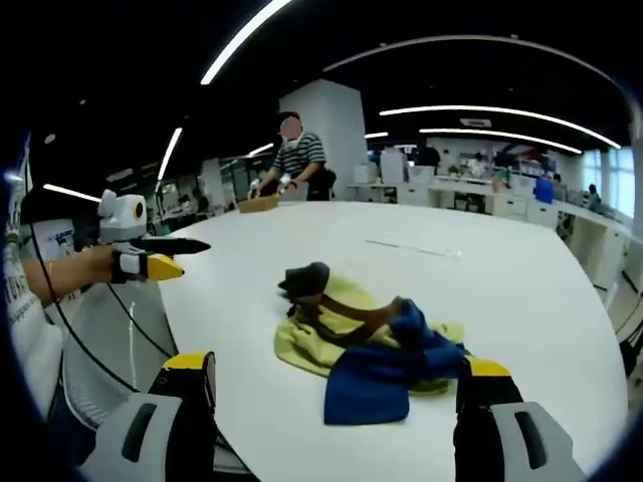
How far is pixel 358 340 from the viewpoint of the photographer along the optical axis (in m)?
0.253

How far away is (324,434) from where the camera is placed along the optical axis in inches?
6.12

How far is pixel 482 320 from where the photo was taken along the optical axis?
264 mm

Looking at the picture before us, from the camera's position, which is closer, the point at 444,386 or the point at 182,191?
the point at 444,386

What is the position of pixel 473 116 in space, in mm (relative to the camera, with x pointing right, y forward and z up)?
(3871, 3878, 3877)

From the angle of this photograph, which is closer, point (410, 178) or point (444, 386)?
point (444, 386)

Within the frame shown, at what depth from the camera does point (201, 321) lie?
337 millimetres

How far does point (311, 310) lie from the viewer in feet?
0.953

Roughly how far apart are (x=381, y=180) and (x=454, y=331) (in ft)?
8.350

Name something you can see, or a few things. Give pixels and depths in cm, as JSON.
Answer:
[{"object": "crumpled garment", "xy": [366, 346], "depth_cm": 23.6}]

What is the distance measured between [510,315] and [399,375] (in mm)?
234

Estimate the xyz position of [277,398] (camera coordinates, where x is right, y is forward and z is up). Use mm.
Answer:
(-61, 199, -158)

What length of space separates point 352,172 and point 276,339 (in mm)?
3122

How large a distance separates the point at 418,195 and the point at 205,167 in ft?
17.379

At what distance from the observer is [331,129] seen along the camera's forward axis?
2617 millimetres

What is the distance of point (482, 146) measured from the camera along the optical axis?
413.5 cm

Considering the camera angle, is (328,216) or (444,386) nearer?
(444,386)

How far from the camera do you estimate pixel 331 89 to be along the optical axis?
2441mm
